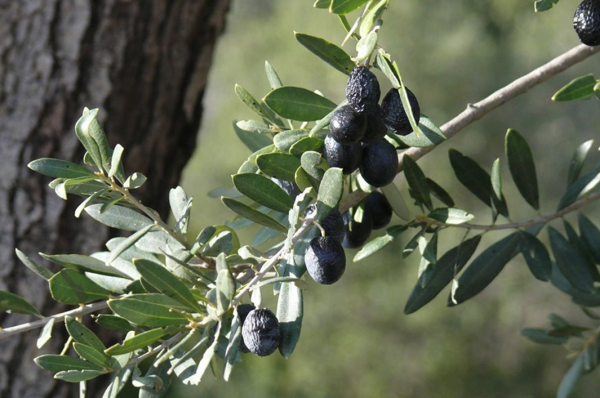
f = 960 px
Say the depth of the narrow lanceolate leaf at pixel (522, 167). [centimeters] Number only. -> 49
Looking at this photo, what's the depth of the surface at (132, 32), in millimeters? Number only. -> 638
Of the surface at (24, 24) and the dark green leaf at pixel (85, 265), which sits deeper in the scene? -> surface at (24, 24)
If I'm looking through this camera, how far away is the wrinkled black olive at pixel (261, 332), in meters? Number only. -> 0.36
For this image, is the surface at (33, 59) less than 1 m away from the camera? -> yes
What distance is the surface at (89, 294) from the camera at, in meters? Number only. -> 0.40
